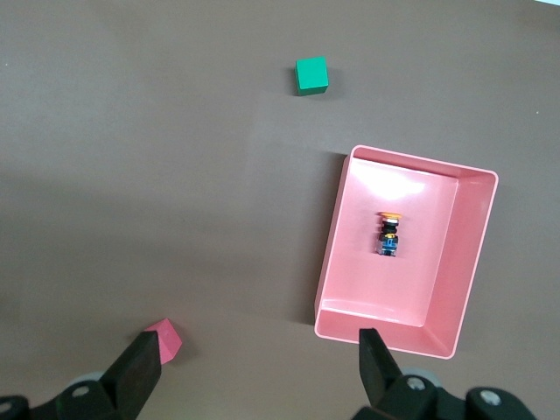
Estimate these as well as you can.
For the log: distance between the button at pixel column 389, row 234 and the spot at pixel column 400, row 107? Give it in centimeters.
I'd say 23.5 cm.
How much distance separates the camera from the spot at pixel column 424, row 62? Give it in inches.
I'd estimate 24.0 in.
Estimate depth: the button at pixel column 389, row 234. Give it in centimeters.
60.8 cm.
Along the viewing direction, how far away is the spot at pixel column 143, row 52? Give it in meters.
Estimated at 0.609 m.
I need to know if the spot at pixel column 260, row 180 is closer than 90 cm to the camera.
yes
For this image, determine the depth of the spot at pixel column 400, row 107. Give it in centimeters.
The camera is 61.9 cm from the spot at pixel column 400, row 107.
